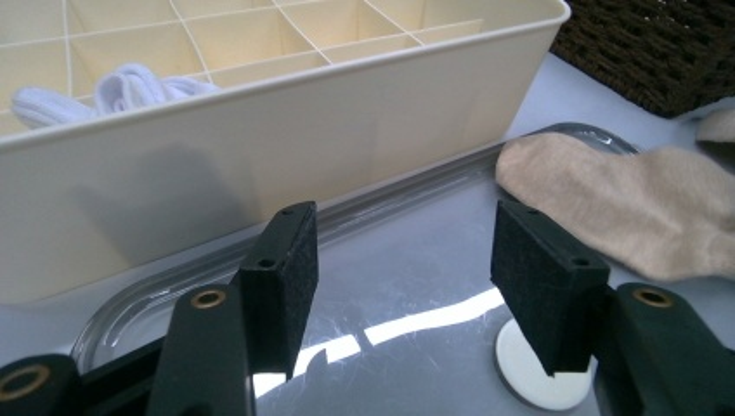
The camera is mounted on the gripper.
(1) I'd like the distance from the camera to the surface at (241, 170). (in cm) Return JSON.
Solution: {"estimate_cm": 14.7}
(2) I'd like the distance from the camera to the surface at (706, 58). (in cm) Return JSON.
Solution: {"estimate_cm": 23.0}
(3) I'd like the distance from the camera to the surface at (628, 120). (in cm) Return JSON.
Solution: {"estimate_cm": 26.0}
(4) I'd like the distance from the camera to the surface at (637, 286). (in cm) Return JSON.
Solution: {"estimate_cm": 6.8}
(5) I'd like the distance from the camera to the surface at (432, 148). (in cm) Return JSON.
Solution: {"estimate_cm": 20.0}
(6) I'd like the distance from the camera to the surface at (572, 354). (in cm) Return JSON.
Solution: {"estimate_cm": 7.4}
